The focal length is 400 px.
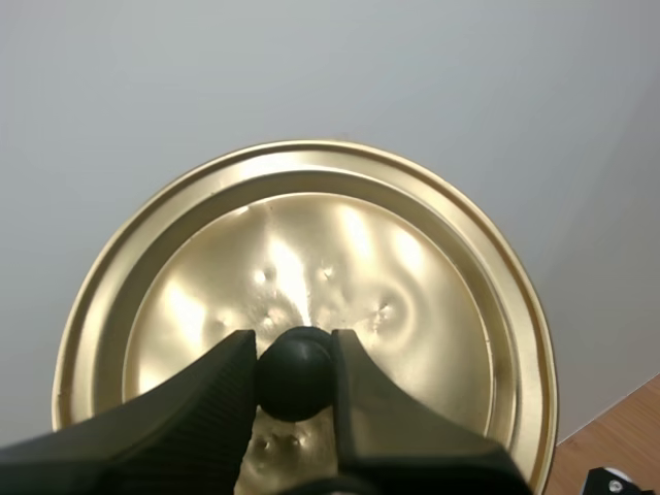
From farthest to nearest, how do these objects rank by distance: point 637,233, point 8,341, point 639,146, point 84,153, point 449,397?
point 637,233 → point 639,146 → point 8,341 → point 84,153 → point 449,397

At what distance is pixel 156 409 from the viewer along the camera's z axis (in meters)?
0.073

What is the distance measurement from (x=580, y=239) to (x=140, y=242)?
0.437 m

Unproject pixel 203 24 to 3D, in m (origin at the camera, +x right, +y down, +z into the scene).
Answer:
(-0.090, -0.148, 0.266)

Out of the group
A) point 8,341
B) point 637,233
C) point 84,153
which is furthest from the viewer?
point 637,233

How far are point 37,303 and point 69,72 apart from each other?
0.557 feet

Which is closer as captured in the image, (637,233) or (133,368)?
(133,368)

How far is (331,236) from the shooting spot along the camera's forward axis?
0.154 metres

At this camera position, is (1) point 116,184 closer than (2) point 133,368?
No

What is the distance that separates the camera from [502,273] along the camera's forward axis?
0.139m

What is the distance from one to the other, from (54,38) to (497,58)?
32.1 cm

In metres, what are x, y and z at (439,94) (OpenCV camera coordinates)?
(0.084, -0.123, 0.326)

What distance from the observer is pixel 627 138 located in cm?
39.7

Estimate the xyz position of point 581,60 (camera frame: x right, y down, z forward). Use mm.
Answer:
(216, -164, 351)

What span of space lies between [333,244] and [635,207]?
1.431 ft

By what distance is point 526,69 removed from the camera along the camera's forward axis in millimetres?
339

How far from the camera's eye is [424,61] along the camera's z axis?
1.027 ft

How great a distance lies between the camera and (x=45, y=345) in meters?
0.311

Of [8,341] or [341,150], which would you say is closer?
[341,150]

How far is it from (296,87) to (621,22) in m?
0.295

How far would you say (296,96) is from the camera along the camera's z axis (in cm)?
29.7

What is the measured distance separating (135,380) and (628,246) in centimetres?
51.4

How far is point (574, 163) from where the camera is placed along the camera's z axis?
15.34 inches
